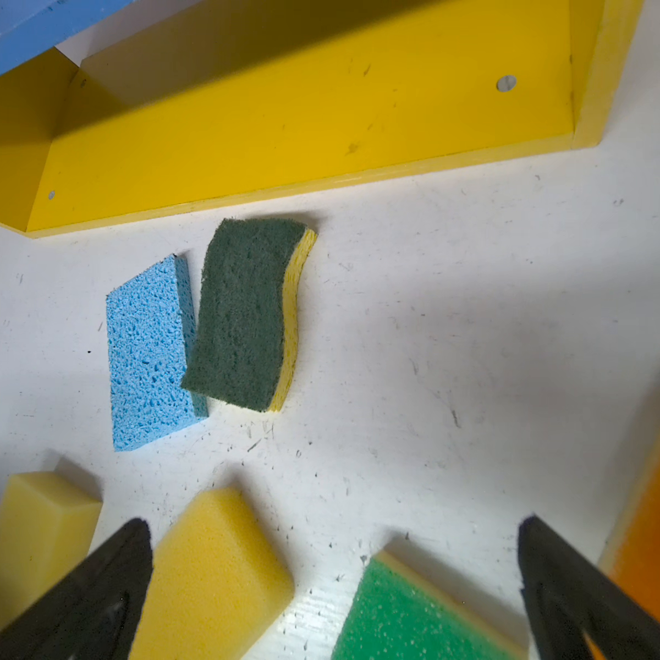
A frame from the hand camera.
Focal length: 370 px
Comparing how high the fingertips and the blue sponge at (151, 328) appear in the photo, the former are lower.
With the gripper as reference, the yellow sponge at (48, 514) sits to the left.
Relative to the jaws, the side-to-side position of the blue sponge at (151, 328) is 136 mm to the left.
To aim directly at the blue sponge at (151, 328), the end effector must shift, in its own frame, down.
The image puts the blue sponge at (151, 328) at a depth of 271 mm.
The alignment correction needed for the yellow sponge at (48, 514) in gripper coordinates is 198 mm to the left and 133 mm down.
